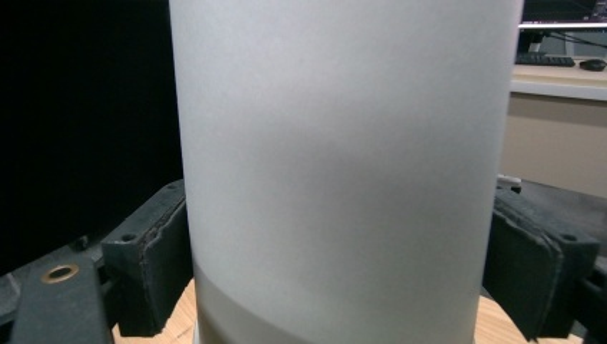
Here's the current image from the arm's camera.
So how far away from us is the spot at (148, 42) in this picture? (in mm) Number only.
1139
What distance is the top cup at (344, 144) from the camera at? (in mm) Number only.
51
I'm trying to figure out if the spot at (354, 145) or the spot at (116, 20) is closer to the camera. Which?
spot at (354, 145)
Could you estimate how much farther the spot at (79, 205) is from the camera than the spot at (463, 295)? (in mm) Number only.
1207
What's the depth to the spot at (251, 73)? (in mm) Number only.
52
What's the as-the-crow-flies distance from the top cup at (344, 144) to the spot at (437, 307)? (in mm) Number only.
40
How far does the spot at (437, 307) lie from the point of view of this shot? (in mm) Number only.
63
